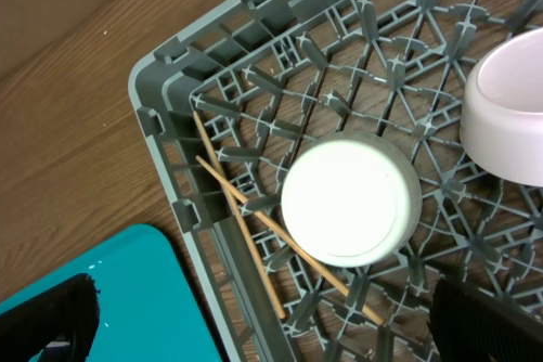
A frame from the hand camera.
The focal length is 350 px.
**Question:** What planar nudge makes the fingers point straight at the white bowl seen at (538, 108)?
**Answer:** Jog 16.3 cm right and 1.6 cm up.

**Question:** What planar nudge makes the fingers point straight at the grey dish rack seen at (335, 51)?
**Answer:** Jog 7.1 cm right and 2.8 cm up.

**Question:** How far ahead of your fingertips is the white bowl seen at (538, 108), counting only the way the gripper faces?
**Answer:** I'd say 13.2 cm.

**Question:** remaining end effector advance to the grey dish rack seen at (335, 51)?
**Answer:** Around 30.3 cm forward.

